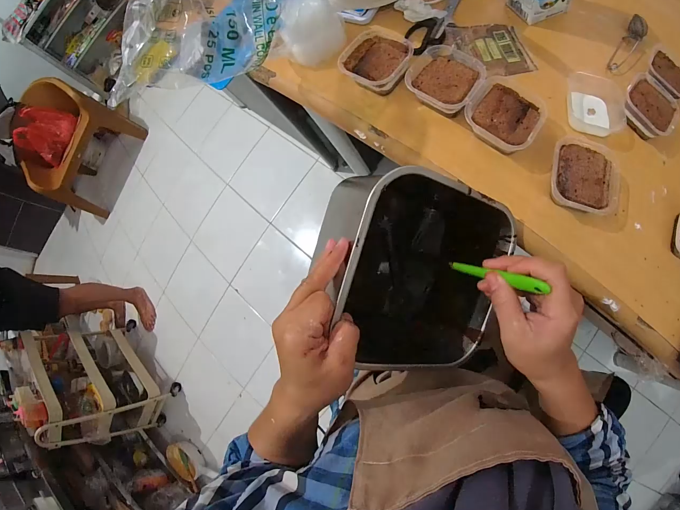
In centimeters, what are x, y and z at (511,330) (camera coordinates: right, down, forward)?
(12.5, 5.9, 21.5)

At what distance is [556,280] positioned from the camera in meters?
0.185

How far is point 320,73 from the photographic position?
396 millimetres

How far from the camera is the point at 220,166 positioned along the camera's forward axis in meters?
1.363

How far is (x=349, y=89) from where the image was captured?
0.382 metres

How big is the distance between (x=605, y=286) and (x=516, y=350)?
16.8 cm

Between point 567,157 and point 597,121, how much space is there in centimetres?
10.8

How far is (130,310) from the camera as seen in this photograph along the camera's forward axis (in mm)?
1390

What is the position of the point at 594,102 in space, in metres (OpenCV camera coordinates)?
(0.308, -0.189, 0.280)

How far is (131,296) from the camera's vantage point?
4.579 feet

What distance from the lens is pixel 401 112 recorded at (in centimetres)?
35.9

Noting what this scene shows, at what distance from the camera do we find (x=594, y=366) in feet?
2.688

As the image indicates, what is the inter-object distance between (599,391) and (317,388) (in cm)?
55.8

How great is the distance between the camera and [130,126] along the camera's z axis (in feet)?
5.077

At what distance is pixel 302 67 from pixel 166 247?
1.265 m

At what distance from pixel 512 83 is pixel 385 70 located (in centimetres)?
14.7

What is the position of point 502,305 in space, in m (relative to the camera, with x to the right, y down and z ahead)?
(0.118, 0.039, 0.219)
